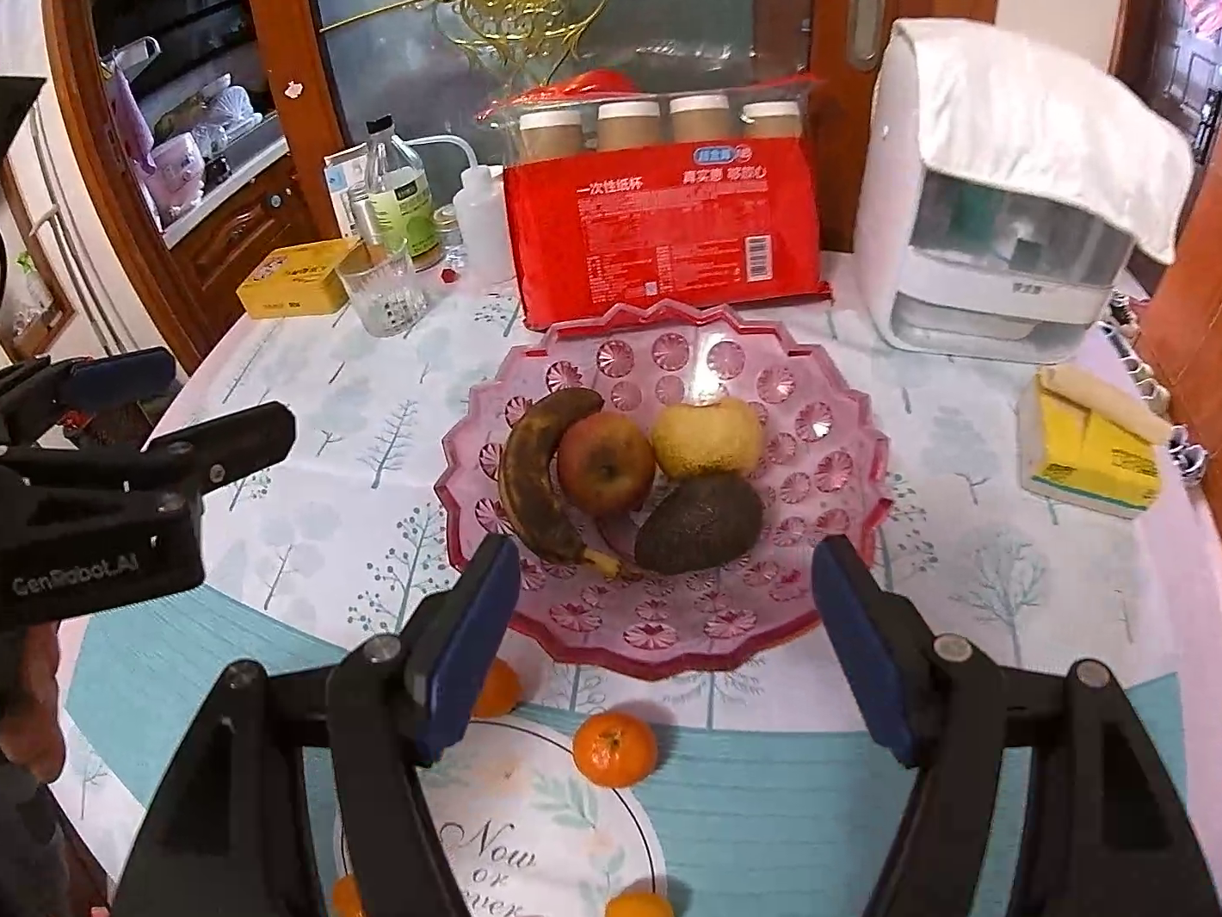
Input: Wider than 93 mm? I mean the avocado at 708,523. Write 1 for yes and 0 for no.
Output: 0
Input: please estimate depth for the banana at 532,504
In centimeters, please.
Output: 30.2
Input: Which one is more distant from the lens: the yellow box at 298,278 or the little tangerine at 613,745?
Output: yellow box
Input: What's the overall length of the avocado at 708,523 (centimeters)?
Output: 7.7
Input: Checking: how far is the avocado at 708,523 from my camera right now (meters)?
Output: 0.294
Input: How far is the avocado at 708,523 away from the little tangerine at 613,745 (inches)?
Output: 5.3
